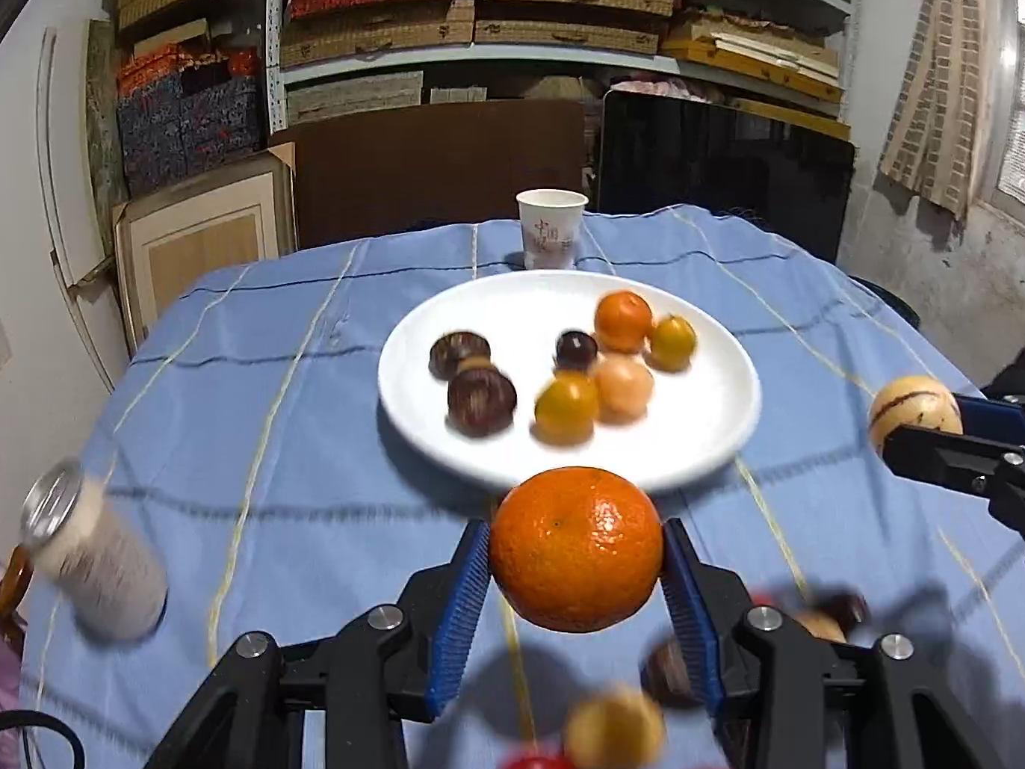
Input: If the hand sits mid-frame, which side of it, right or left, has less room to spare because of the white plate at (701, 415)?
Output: Right
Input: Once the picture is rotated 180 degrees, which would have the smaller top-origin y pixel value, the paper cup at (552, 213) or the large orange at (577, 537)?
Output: The large orange
